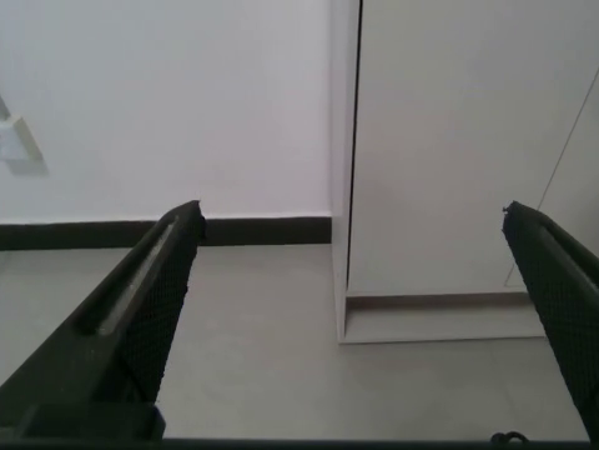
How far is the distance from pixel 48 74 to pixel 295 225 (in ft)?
1.463

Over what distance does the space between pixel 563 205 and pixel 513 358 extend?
0.278m

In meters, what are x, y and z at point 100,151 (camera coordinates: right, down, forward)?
(-0.325, -0.119, 0.685)

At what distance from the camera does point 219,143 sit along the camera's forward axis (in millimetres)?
675

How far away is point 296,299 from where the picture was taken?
2.306 ft

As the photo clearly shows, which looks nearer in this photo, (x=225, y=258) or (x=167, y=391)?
(x=167, y=391)

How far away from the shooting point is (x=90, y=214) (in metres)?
0.758

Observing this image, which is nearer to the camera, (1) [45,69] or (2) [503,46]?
(2) [503,46]

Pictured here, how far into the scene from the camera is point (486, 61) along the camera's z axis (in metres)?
0.358

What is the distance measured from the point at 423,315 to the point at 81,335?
62.4 cm

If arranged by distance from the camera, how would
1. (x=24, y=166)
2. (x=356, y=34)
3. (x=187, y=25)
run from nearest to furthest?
(x=356, y=34) → (x=187, y=25) → (x=24, y=166)

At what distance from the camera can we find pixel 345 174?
42.8 cm

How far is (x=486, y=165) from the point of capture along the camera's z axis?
0.426 meters

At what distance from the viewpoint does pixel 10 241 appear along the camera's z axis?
0.785m

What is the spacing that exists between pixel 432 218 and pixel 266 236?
1.248 feet

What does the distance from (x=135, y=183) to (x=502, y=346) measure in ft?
2.193

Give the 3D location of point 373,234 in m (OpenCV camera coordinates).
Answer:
(0.088, 0.011, 0.483)

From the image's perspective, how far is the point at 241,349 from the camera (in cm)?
64.0

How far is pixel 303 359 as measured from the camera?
0.624 metres

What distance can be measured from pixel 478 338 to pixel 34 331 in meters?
0.718

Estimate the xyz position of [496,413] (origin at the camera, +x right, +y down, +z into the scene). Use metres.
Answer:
(0.277, 0.265, 0.554)

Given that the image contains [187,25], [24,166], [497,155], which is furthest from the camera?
[24,166]
